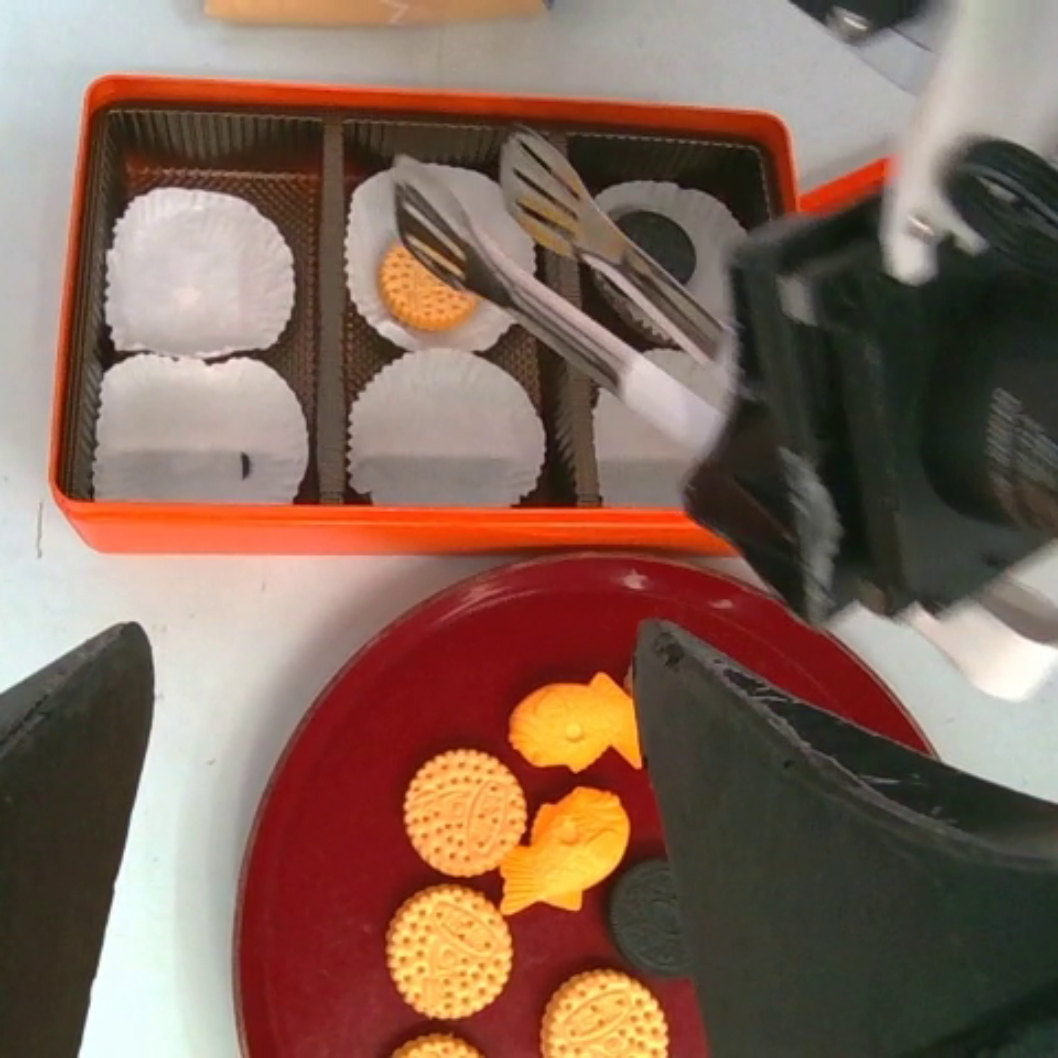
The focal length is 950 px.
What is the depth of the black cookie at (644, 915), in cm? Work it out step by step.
Real span ≈ 4.1 cm
Endpoints: (637, 864), (652, 975)
Span in pixels = √((652 - 637)² + (975 - 864)²) = 112 px
Depth = focal length · real span / span in pixels = 950 · 4.1 / 112 = 34.8 cm
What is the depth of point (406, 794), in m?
0.379
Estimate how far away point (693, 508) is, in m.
0.297
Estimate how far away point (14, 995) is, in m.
0.096
